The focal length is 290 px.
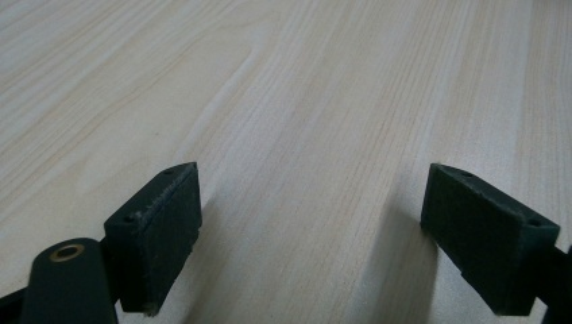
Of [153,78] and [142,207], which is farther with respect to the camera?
[153,78]

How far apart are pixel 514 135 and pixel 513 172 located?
18 mm

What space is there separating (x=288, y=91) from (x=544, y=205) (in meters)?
0.11

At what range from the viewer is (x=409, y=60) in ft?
0.47

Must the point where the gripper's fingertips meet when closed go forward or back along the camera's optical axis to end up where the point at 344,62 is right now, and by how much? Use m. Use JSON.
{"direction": "forward", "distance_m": 0.027}

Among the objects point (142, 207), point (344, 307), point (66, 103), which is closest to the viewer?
point (142, 207)

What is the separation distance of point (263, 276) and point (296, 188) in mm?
33

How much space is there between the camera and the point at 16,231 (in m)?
0.10

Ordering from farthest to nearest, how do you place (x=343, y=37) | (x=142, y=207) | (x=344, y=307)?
(x=343, y=37) > (x=344, y=307) > (x=142, y=207)

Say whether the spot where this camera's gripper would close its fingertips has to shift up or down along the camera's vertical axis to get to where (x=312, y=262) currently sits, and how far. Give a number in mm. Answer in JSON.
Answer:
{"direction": "down", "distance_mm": 26}

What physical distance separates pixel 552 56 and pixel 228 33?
0.16 metres

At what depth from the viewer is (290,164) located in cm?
11.4

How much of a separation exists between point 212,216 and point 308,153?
4.4 centimetres

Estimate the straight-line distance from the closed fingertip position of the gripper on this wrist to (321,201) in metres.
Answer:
0.01

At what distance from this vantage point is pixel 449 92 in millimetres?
132

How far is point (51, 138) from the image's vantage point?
11.9 centimetres

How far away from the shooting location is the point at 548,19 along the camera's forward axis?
0.16m

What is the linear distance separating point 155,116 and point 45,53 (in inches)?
2.90

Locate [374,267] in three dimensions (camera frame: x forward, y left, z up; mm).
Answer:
(96, -29, -35)

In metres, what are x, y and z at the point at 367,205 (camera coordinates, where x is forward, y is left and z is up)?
(0.106, -0.030, -0.016)

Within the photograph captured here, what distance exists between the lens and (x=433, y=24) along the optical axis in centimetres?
15.4

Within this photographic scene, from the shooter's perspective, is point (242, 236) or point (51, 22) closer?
point (242, 236)

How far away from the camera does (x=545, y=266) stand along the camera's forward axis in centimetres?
6.1

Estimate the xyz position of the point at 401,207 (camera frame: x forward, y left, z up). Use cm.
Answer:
(10.6, -4.2, -1.6)

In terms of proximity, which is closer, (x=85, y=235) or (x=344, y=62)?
(x=85, y=235)

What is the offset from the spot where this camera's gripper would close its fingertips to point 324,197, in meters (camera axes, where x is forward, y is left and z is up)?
(-0.006, -0.004, -0.006)

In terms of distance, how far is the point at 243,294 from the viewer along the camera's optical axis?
9.2 centimetres
